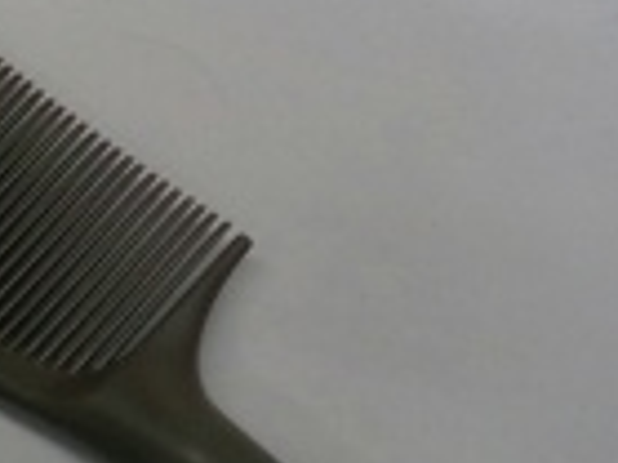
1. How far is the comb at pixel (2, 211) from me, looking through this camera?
0.166 meters
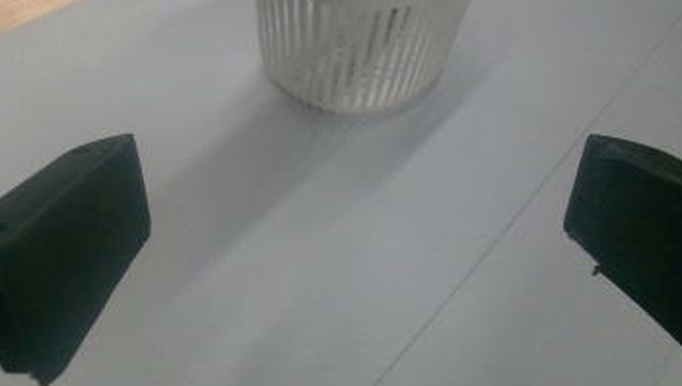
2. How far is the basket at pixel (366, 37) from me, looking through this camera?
0.191 meters
